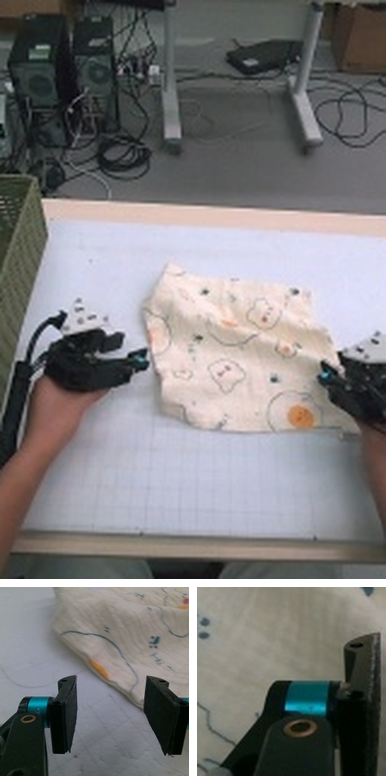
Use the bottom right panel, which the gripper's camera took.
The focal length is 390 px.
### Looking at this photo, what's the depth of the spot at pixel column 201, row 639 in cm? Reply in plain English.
The image puts the spot at pixel column 201, row 639 at a depth of 11.6 cm.

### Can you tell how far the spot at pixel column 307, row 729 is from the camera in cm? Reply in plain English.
The camera depth at the spot at pixel column 307, row 729 is 6.8 cm.

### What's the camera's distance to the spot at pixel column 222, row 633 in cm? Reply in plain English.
The spot at pixel column 222, row 633 appears at a camera distance of 11.7 cm.

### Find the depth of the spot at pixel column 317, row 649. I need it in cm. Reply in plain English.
The depth of the spot at pixel column 317, row 649 is 10.7 cm.

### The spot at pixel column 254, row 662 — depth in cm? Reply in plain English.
The distance from the camera to the spot at pixel column 254, row 662 is 10.9 cm.

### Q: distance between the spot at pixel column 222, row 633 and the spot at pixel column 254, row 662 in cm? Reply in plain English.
The straight-line distance between the spot at pixel column 222, row 633 and the spot at pixel column 254, row 662 is 1.5 cm.

